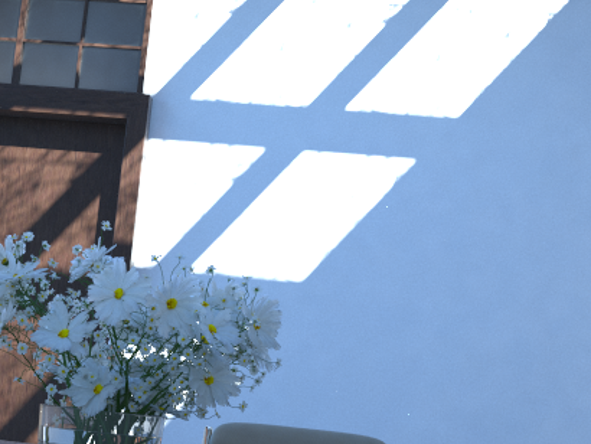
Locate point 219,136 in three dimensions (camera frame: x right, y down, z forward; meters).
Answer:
(-0.38, -0.43, 6.31)

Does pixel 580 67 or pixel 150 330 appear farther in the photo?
pixel 580 67

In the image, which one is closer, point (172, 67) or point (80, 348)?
point (80, 348)

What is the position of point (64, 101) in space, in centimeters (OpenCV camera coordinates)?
(-115, -60, 629)

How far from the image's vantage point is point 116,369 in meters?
1.21

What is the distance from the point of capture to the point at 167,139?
632 cm

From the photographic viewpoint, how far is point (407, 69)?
248 inches

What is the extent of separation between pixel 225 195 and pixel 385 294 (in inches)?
36.0

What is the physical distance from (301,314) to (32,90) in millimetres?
1748

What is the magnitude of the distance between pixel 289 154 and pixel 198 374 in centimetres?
511

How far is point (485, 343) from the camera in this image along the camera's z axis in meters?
6.08

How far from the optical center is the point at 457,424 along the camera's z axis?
603 centimetres

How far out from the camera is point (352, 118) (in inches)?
247

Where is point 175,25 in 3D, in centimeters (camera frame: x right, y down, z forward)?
(-61, -100, 641)

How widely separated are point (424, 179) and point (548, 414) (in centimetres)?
124

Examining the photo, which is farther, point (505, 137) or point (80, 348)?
point (505, 137)

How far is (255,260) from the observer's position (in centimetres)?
620

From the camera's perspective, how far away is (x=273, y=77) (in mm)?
6337

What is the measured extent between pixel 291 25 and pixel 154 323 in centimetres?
538

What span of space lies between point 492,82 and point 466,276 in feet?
3.13

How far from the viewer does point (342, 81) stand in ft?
20.7
